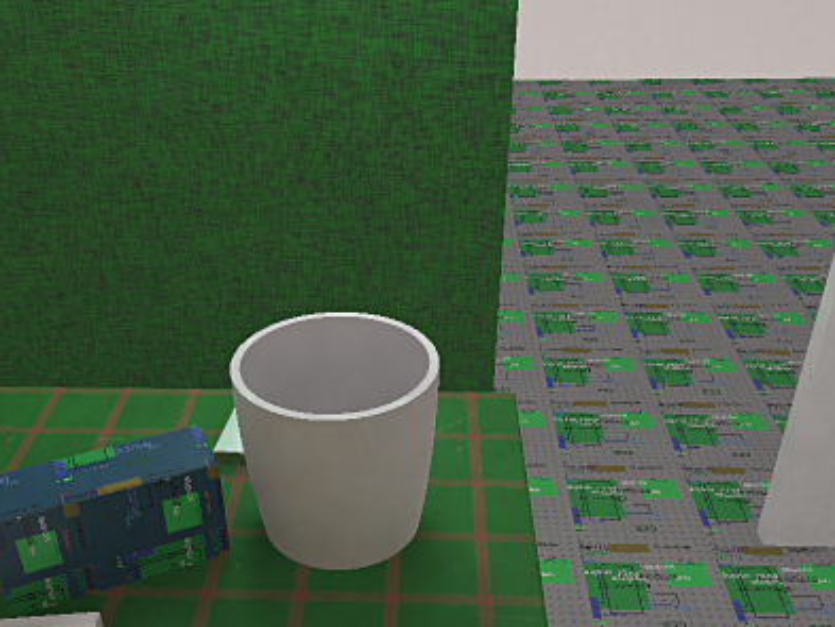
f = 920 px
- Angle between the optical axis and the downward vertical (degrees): 62
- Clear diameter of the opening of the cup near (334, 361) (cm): 9
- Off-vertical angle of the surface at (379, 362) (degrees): 2
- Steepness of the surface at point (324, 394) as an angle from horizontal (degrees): 85
